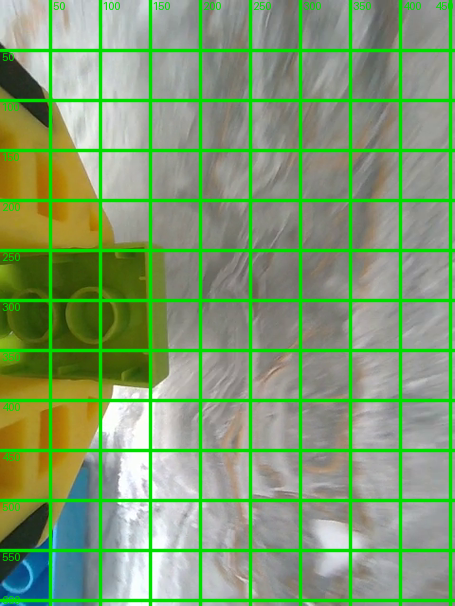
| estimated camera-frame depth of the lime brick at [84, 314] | 8 cm |
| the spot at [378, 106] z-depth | 12 cm |
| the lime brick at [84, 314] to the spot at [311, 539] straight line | 11 cm |
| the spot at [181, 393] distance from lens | 13 cm |
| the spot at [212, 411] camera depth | 13 cm |
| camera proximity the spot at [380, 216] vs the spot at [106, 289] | The spot at [106, 289] |
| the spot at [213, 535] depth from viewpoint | 14 cm |
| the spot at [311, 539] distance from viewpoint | 13 cm |
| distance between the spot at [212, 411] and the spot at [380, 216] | 9 cm |
